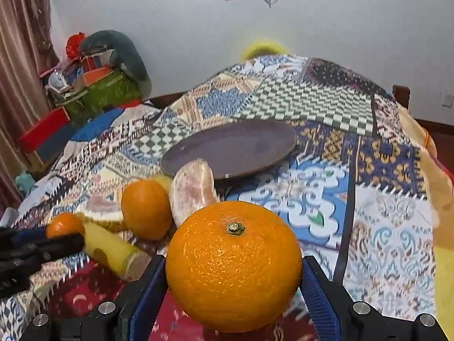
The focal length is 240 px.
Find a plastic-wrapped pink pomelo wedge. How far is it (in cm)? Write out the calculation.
Pixel: (192, 191)
Edges: (170, 202), (213, 175)
Size in pixels = √((213 − 170)² + (202 − 175)²) = 51 px
True size ≈ 4.7 cm
Distance = focal length × true size ÷ size in pixels = 240 × 4.7 ÷ 51 = 22.1 cm
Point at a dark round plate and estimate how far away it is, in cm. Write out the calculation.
Pixel: (244, 147)
Edges: (162, 168), (295, 134)
Size in pixels = √((295 − 162)² + (168 − 134)²) = 137 px
True size ≈ 18.8 cm
Distance = focal length × true size ÷ size in pixels = 240 × 18.8 ÷ 137 = 32.9 cm
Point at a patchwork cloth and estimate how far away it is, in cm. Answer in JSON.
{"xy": [359, 161], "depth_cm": 28.9}
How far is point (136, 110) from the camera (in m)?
1.003
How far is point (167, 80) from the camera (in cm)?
155.8
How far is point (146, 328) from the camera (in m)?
0.077
